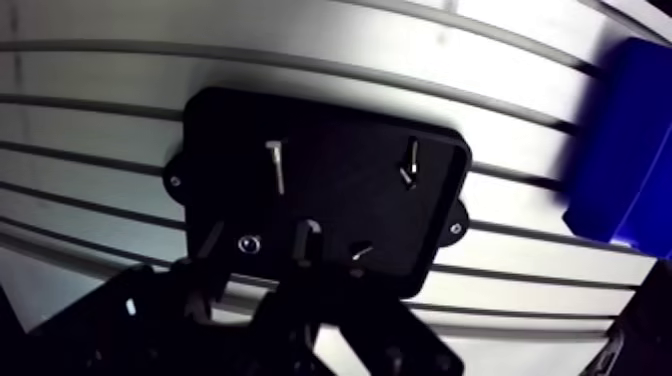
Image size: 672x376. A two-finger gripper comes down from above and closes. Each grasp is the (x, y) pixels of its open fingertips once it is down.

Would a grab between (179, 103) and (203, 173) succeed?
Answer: No

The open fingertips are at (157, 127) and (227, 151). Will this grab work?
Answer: Yes

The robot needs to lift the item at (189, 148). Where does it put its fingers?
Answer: [[171, 138], [211, 133]]

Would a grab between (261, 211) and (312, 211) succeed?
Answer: No

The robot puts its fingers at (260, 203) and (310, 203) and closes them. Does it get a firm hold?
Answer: No

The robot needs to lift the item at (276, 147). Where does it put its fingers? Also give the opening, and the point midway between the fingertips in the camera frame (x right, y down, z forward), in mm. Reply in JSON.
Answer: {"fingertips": [[261, 164], [298, 162]], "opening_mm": 27, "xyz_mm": [-37, -25, 269]}

